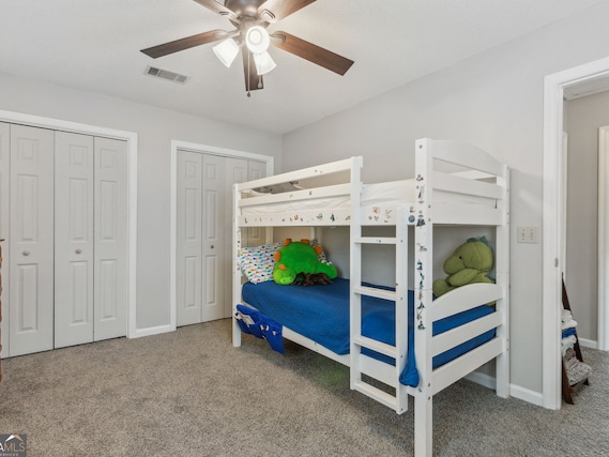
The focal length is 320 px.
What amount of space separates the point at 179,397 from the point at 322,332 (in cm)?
101

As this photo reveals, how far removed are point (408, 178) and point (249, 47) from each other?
1656 mm

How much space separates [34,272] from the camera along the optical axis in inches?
108

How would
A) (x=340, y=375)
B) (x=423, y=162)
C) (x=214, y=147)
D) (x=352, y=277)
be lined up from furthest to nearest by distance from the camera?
1. (x=214, y=147)
2. (x=340, y=375)
3. (x=352, y=277)
4. (x=423, y=162)

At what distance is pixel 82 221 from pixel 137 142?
2.94ft

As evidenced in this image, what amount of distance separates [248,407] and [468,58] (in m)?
2.77

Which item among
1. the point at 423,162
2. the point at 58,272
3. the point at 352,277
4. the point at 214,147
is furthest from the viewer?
the point at 214,147

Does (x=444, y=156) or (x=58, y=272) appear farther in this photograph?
(x=58, y=272)

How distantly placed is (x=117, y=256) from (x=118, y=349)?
2.82 feet

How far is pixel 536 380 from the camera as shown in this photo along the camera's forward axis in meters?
2.02

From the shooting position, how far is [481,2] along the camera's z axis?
70.2 inches

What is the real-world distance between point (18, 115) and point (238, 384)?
2776mm

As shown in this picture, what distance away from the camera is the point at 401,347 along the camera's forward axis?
1563 mm

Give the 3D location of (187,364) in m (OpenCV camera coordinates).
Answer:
(-0.93, 1.08, 2.56)

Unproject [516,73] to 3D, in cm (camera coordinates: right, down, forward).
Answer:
(137, -100, 211)

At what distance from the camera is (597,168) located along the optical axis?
295cm

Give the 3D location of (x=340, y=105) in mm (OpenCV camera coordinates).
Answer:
(360, -1223, 3227)

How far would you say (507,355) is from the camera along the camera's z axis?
83.3 inches

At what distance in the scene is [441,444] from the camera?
163 cm

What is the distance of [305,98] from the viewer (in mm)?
3082

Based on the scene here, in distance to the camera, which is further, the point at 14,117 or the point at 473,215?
the point at 14,117

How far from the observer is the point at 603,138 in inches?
114

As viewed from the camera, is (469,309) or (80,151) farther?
(80,151)
